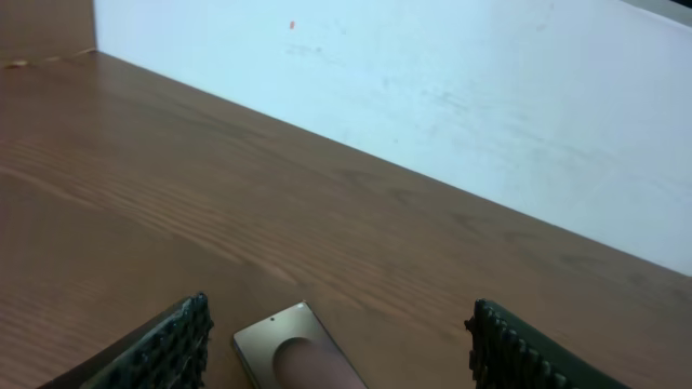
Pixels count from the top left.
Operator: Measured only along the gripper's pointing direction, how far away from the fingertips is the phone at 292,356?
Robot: 13.2 centimeters
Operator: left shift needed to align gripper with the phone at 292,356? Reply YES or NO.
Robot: YES
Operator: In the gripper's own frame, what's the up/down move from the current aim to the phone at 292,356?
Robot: 17.7 centimeters down
